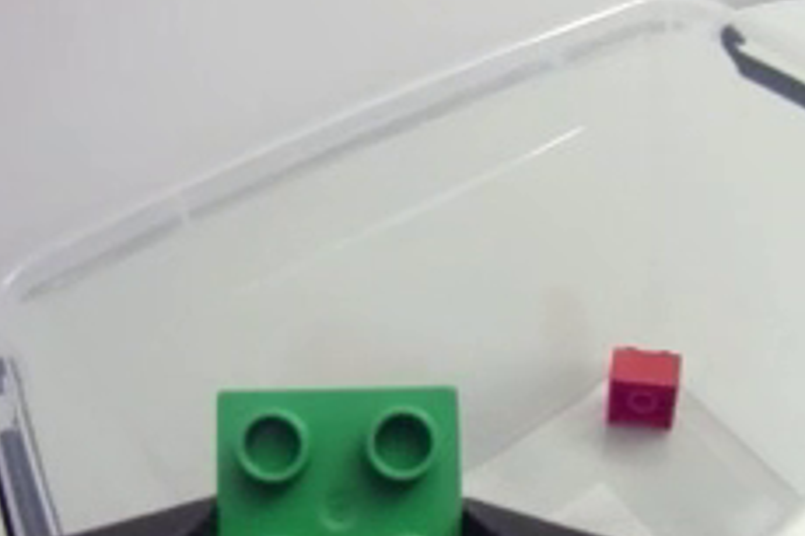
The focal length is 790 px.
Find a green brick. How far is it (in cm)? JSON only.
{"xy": [341, 506], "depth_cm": 10.0}
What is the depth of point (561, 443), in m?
0.348
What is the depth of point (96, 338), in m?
0.234
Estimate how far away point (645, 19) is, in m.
0.273
